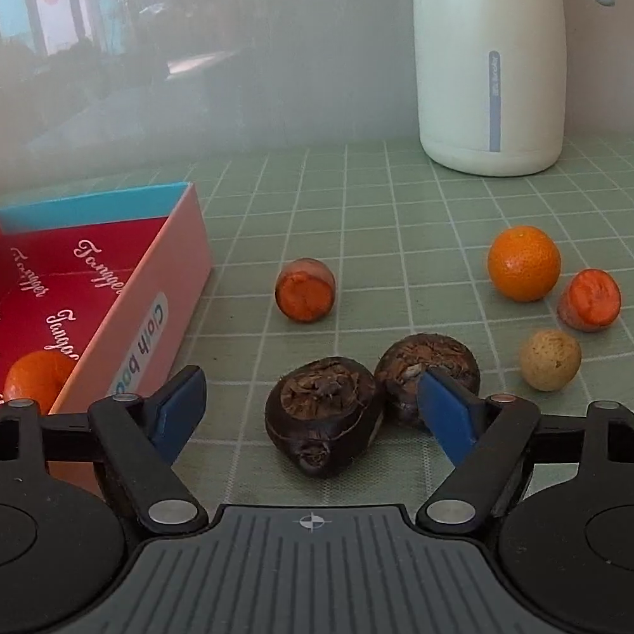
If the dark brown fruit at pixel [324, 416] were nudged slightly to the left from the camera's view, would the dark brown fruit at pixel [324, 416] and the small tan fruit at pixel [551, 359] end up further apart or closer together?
further apart
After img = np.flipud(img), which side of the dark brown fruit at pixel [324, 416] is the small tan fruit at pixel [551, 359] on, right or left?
right
